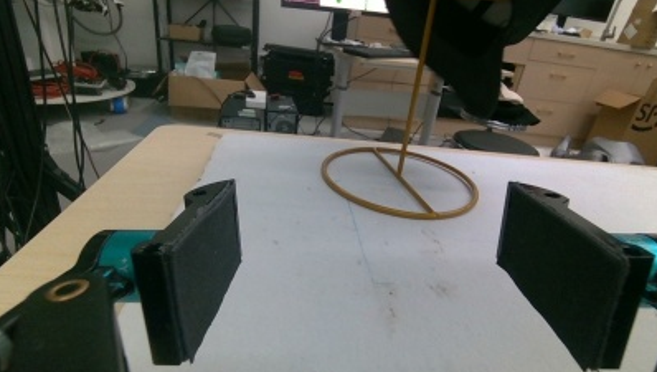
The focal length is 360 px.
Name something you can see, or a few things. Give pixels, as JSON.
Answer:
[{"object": "thin brass-coloured wire stand", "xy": [400, 181]}]

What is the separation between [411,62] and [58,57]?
2.308 meters

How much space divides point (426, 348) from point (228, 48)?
3.081 meters

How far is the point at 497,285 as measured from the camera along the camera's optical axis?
0.771ft

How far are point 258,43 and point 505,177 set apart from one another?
9.652ft

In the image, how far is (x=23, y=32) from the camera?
2.155 m

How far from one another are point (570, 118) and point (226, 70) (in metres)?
2.789

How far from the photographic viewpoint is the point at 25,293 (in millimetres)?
205

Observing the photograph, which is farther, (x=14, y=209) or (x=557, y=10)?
(x=557, y=10)

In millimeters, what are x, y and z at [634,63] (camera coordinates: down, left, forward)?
(-976, -2448, 2789)

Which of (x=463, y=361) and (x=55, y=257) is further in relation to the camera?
(x=55, y=257)

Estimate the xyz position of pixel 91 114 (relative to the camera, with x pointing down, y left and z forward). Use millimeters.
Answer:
(-465, 1551, 2360)

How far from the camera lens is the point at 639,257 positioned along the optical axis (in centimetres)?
6.4

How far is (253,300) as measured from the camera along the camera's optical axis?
203 millimetres

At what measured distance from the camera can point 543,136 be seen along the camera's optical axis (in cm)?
297.0

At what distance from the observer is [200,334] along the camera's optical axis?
0.241 feet

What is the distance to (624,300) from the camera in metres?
0.066

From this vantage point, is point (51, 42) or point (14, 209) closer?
point (14, 209)
